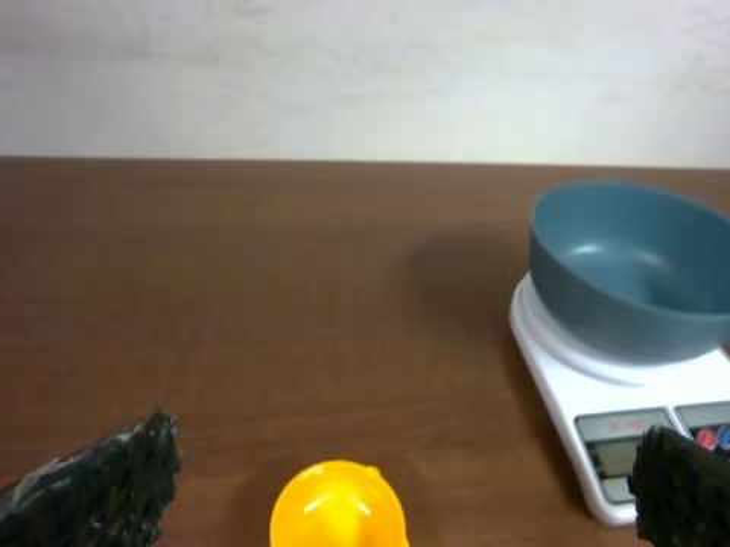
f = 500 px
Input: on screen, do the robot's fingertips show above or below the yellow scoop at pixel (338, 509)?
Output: The robot's fingertips appear above the yellow scoop at pixel (338, 509) in the image.
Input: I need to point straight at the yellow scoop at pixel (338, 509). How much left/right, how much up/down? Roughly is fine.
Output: Depth aside, aligning with the yellow scoop at pixel (338, 509) needs a move of 4 cm left and 15 cm down.
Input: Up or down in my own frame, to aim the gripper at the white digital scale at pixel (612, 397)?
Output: For pointing at the white digital scale at pixel (612, 397), the required vertical shift in the gripper's frame is down.
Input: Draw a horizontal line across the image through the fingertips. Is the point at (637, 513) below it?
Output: Yes.
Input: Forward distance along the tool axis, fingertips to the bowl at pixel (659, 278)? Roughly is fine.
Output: Only counting the approach direction, the bowl at pixel (659, 278) is forward of the fingertip plane by 30 cm.
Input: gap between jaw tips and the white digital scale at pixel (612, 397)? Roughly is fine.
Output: The gap between the jaw tips and the white digital scale at pixel (612, 397) is about 27 cm.
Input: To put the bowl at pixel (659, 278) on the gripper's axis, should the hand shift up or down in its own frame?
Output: In the gripper frame, pointing straight at the bowl at pixel (659, 278) requires the gripper to move down.
